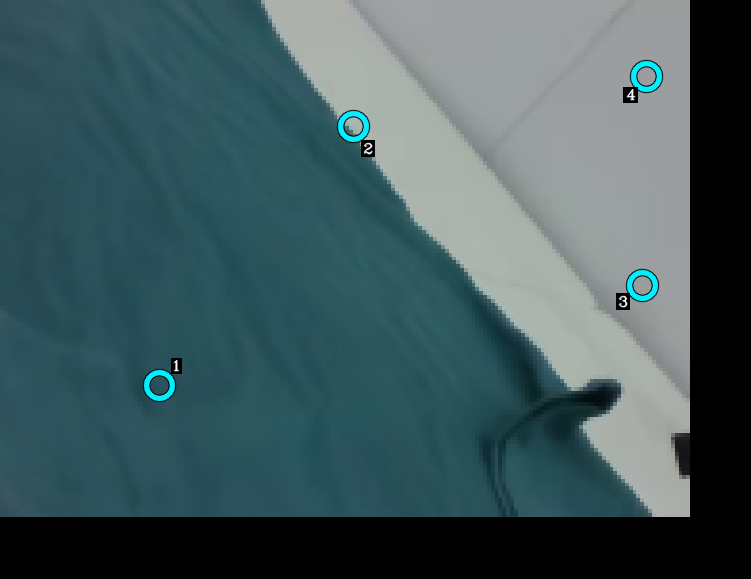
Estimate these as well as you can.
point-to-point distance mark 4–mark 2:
11.3 inches.
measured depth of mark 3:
35.5 inches.
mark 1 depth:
14.2 inches.
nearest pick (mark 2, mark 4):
Mark 2.
